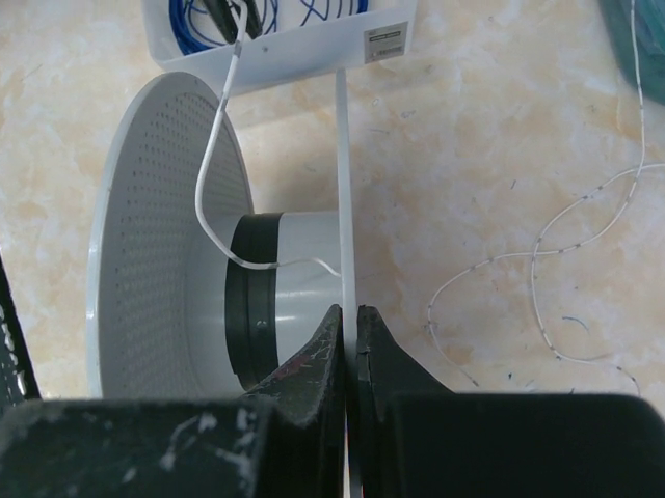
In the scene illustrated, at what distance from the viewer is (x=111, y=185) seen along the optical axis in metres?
0.123

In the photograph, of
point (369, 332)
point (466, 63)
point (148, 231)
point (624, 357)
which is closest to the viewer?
point (369, 332)

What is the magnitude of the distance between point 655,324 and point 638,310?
14 millimetres

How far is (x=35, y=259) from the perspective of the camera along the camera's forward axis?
33.7 centimetres

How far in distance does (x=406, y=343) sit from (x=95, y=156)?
0.867 feet

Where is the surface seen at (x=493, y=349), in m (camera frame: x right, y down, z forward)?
(0.109, 0.068, 0.297)

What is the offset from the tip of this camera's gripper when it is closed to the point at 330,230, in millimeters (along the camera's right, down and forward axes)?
(-9, -29, 30)

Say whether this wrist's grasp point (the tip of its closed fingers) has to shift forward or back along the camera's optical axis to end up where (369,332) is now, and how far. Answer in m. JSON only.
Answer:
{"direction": "back", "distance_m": 0.034}

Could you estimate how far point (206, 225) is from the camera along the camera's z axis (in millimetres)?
169

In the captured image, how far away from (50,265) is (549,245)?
0.354m

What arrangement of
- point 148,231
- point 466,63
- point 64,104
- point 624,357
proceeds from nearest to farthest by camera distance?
point 148,231 → point 624,357 → point 466,63 → point 64,104

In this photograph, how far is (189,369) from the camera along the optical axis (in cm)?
16.2

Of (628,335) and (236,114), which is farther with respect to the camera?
(236,114)

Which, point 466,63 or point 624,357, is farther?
point 466,63

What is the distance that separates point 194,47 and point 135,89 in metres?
0.057

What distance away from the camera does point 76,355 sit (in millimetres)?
325

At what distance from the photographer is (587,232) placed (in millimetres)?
301

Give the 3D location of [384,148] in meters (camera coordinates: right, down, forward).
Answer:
(0.038, -0.072, 0.323)

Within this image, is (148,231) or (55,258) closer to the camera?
(148,231)

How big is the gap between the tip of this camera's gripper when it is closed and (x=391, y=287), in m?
0.164

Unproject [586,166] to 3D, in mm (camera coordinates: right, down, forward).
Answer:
(182, -59, 307)

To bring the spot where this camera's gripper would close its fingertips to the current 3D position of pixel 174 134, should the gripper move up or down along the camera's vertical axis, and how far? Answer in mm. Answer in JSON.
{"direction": "up", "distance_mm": 61}

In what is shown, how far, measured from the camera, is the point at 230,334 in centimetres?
16.7

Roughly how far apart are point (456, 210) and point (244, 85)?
0.176 m

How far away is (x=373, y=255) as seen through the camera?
0.313 metres

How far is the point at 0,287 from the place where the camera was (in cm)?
33.6

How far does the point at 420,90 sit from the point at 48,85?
0.919 ft
